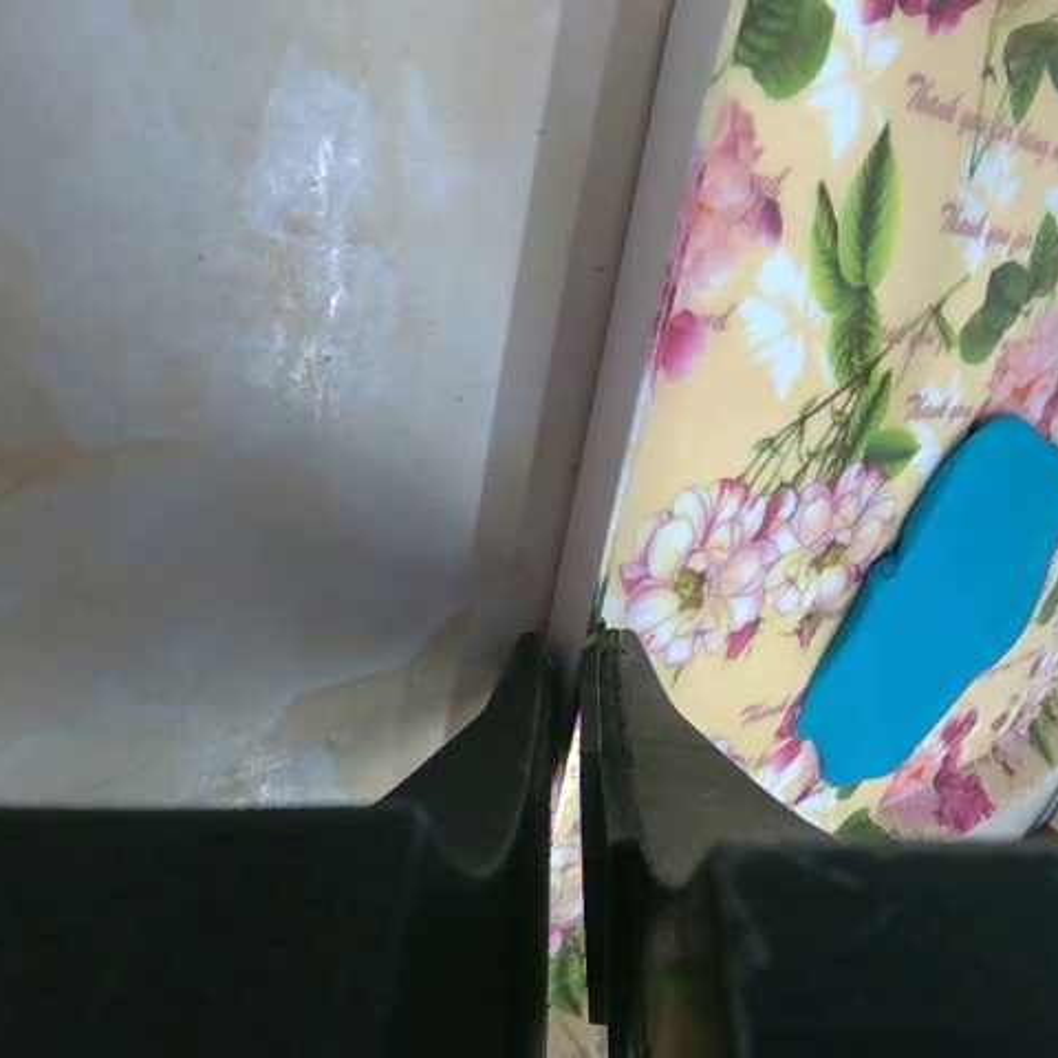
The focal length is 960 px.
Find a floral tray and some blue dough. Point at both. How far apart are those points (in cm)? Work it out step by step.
Floral tray: pixel (1032, 199), depth ≈ 18.1 cm
Blue dough: pixel (948, 600), depth ≈ 22.7 cm
Offset in the image plane ≈ 8.0 cm
Depth offset = 22.7 - 18.1 = 4.6 cm
Total distance = √(offset in the image plane² + depth offset²) = √(8.0² + 4.6²) = 9.2 cm
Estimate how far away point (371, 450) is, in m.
0.12
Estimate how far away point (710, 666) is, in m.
0.18
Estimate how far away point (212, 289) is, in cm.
9.7
